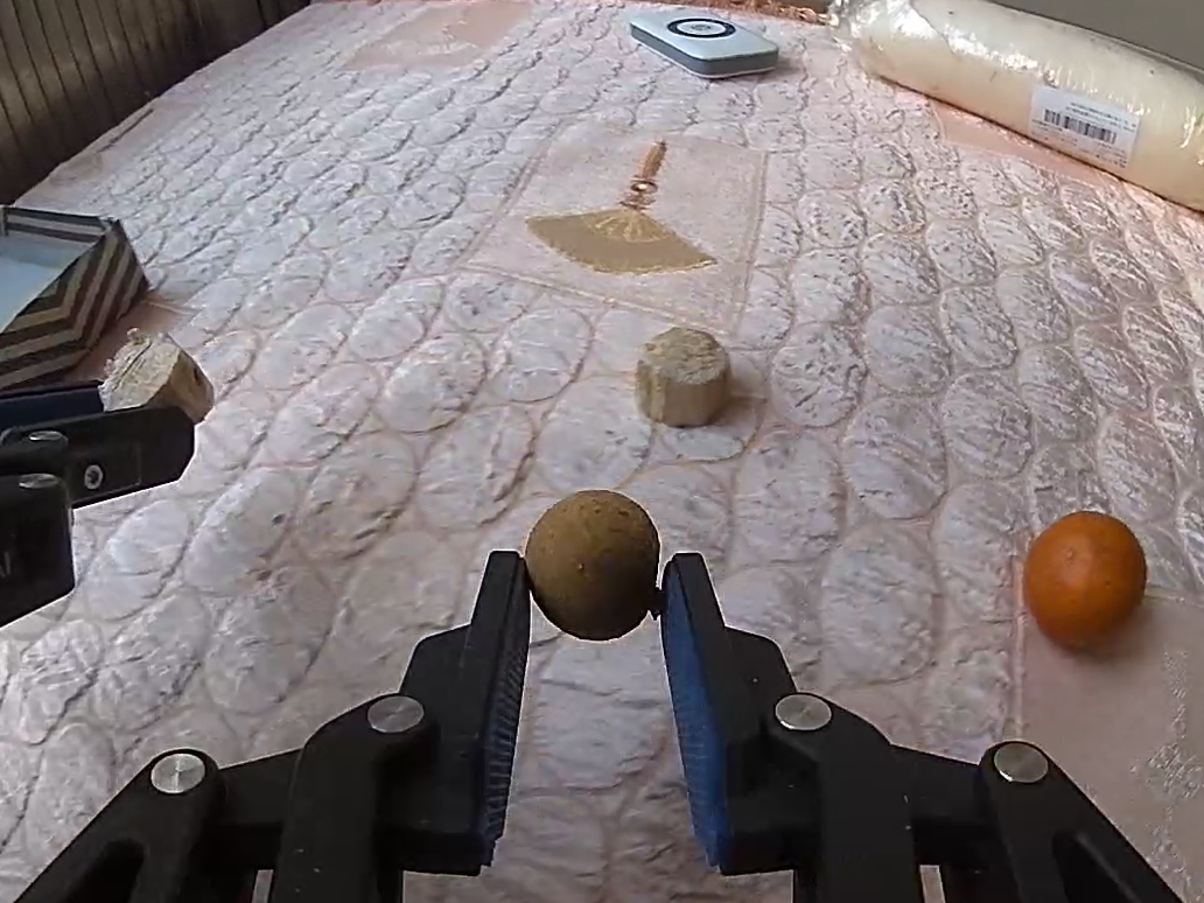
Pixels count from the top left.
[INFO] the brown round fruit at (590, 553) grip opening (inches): 1
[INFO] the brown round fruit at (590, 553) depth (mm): 114
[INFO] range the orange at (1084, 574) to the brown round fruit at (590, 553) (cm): 12
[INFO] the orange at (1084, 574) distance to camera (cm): 13
